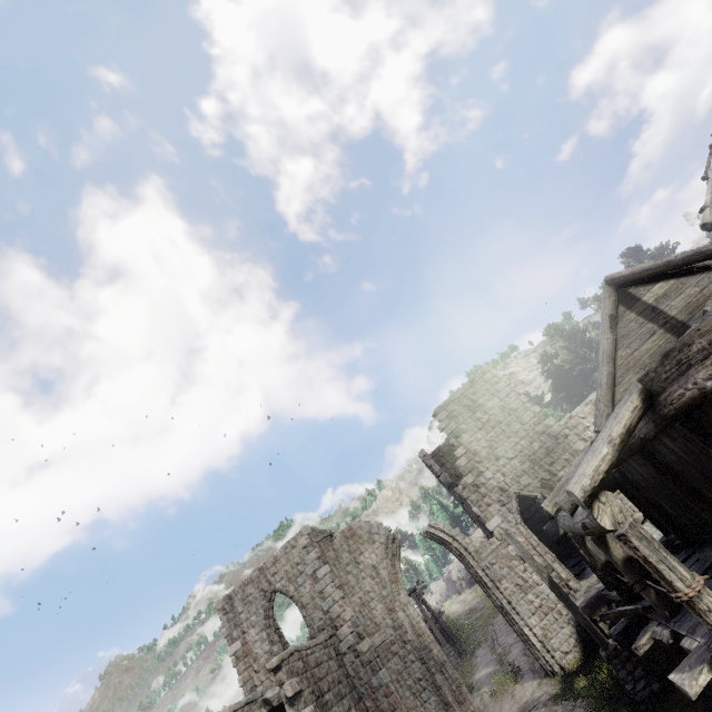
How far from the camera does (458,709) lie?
13.5 metres

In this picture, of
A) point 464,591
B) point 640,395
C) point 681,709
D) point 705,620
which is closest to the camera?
point 705,620

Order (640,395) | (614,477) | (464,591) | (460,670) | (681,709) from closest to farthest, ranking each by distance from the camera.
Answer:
(640,395) < (681,709) < (614,477) < (460,670) < (464,591)

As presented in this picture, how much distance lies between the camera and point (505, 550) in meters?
15.8

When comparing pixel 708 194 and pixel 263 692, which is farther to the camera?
pixel 708 194

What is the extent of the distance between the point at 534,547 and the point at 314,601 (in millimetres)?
10263

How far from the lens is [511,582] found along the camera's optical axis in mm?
15117

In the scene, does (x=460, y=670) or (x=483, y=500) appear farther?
(x=460, y=670)

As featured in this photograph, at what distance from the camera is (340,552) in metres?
17.8

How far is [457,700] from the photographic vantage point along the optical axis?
44.9 ft

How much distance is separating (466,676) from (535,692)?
9.40 meters

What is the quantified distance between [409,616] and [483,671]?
25.3 feet

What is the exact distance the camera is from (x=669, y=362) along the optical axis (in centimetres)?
561

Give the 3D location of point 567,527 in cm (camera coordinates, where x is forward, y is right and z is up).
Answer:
(880, 524, -425)

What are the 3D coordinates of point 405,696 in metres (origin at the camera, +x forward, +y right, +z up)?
(14.16, 1.97, -13.56)

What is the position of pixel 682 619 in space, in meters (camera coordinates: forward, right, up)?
(6.49, 5.95, -4.80)

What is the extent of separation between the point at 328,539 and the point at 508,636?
12.3 meters

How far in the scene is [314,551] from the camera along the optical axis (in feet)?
58.2

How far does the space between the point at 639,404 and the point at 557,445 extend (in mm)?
12199

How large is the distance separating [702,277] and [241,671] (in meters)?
24.0

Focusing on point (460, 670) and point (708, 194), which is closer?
point (708, 194)

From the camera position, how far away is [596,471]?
242 inches

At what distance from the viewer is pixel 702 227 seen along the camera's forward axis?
16.2m
